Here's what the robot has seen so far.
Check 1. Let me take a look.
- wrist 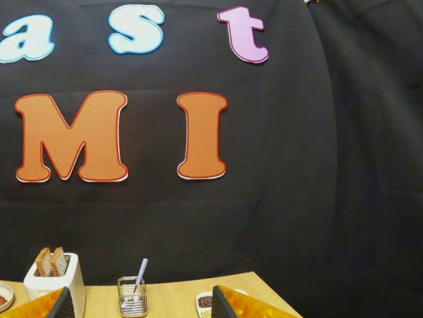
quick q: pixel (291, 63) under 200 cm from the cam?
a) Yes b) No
a

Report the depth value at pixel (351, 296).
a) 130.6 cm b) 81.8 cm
b

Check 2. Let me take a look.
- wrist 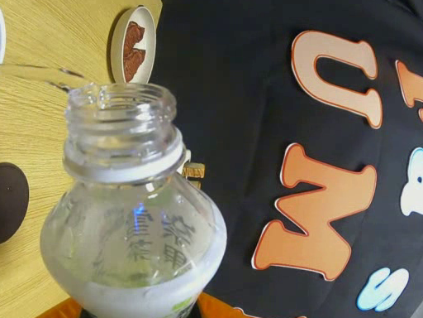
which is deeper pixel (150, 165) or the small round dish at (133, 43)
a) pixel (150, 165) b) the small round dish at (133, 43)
b

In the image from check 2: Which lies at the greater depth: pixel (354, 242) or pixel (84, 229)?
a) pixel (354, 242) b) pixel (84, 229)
a

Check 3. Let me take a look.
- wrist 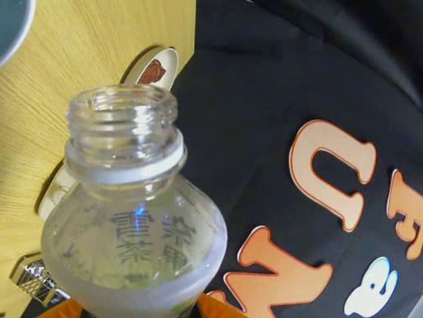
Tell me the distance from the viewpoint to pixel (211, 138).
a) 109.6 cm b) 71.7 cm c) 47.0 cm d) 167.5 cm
b

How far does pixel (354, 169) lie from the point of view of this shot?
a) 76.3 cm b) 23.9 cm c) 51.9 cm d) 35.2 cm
a

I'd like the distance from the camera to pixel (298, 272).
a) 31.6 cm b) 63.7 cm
b

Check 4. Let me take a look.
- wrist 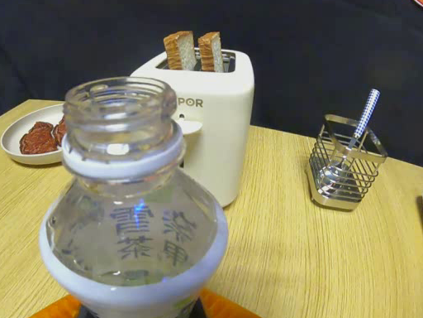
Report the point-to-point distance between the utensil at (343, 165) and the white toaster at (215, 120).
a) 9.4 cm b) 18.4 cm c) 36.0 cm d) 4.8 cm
b

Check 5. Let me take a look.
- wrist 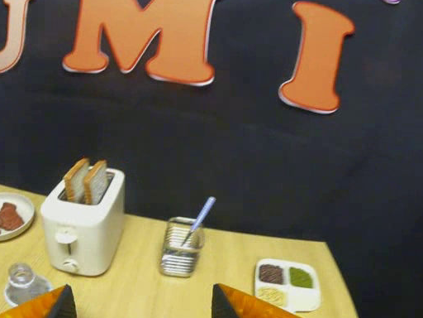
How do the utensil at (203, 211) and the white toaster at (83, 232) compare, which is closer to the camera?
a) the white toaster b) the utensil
a

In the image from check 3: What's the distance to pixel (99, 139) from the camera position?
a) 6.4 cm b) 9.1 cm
a

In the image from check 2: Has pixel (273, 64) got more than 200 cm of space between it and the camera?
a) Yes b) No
b

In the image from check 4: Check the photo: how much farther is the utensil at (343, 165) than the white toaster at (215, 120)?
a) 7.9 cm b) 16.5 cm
a

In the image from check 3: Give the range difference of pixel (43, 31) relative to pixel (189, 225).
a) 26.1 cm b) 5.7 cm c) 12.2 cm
c

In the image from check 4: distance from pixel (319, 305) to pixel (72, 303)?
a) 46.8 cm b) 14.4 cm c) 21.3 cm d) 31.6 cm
c

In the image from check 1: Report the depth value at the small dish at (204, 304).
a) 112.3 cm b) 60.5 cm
b

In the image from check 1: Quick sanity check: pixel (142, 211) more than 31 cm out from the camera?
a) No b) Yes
b

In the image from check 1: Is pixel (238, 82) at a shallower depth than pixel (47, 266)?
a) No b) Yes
a

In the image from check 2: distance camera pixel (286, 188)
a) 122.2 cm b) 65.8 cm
b

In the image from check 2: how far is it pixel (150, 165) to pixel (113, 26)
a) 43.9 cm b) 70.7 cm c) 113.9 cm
a

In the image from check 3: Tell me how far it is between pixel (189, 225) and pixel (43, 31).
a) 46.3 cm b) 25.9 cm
b

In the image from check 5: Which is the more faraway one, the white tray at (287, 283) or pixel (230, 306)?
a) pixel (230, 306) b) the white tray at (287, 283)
b

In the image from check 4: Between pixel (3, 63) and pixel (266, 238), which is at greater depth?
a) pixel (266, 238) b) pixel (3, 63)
b

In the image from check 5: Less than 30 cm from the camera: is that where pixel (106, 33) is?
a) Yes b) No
b

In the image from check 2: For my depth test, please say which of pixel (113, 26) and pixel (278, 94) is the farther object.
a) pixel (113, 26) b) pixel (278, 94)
b

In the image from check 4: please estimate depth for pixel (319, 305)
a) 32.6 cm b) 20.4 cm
b

